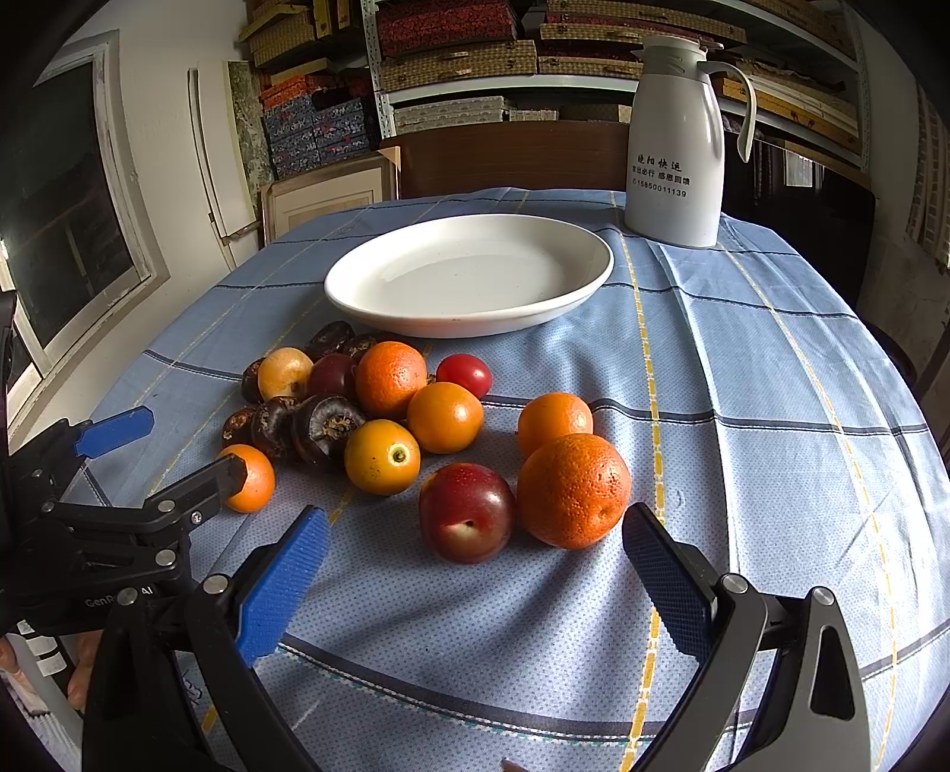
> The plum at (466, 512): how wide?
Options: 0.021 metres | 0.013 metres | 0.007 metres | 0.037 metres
0.037 metres
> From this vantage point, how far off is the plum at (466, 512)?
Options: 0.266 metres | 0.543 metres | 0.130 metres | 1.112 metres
0.130 metres
